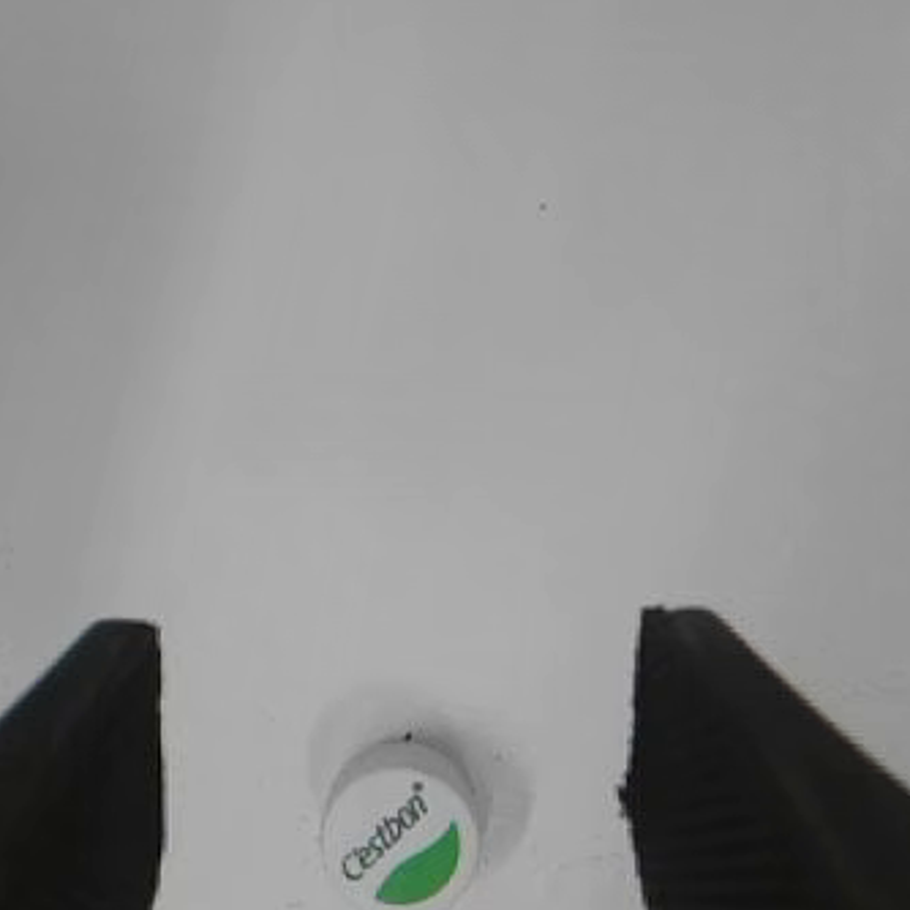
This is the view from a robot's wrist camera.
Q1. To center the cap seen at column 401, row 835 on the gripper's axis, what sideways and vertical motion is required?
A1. right: 0.2 centimeters, then down: 10.2 centimeters

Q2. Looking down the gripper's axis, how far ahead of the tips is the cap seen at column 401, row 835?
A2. 10.0 centimeters

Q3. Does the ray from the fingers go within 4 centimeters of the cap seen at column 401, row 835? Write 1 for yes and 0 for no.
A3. 0

